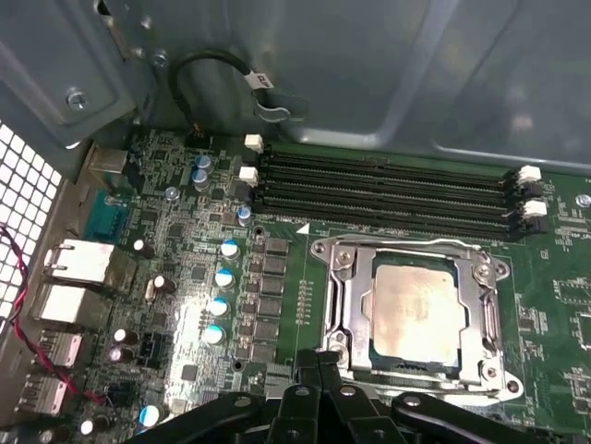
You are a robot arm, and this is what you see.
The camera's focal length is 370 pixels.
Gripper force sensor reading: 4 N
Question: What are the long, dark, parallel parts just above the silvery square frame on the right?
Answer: Memory module slots

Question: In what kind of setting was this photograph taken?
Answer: It was taken inside an open computer case.

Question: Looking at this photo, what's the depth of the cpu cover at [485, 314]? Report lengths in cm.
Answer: 17.4 centimeters

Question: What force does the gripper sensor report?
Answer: The gripper sensor reports a force of 4 N.

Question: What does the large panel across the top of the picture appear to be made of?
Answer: It appears to be made of grey sheet metal.

